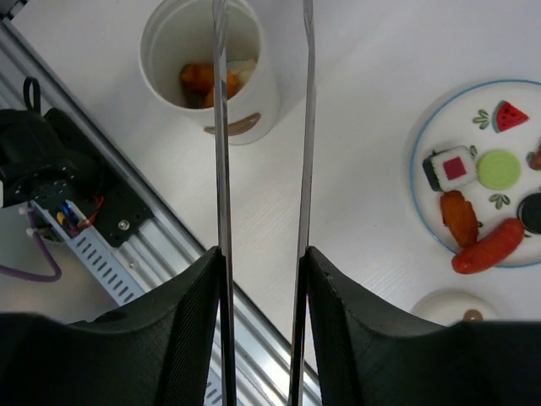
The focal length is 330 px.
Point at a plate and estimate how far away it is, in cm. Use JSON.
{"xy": [457, 124], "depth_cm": 37.2}
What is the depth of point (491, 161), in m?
0.367
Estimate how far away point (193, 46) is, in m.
0.332
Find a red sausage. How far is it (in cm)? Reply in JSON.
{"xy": [491, 249], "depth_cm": 33.8}
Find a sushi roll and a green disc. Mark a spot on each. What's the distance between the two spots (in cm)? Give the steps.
Sushi roll: pixel (450, 168), depth ≈ 35.2 cm
Green disc: pixel (499, 167), depth ≈ 36.6 cm
Gap in the image plane ≈ 6.3 cm
Depth gap = 36.6 - 35.2 = 1.4 cm
Distance = √(gap in the image plane² + depth gap²) = √(6.3² + 1.4²) = 6.5 cm
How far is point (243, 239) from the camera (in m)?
0.416
